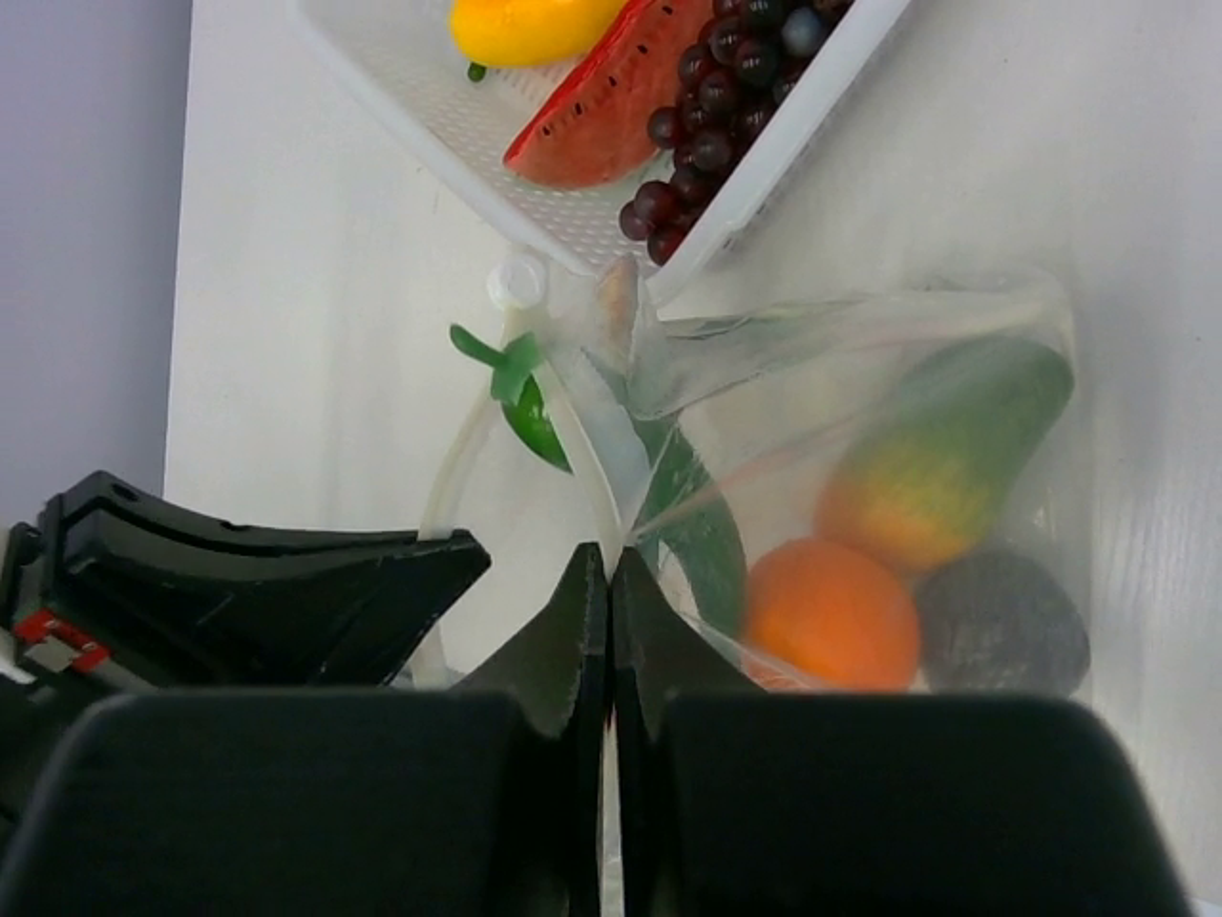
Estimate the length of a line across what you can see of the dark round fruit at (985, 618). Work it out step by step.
Physical size ≈ 7.0 cm
Opposite edges: (921, 618), (1081, 618)
Size in pixels = 1081 - 921 = 160 px
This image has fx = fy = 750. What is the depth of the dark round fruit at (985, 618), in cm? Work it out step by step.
Depth = focal length * physical size / size in pixels = 750 * 7.0 / 160 = 32.8 cm
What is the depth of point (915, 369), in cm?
33.5
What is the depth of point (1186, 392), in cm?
29.4
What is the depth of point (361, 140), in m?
0.556
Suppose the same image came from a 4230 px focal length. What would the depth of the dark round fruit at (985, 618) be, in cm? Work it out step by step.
Depth = focal length * physical size / size in pixels = 4230 * 7.0 / 160 = 185.1 cm
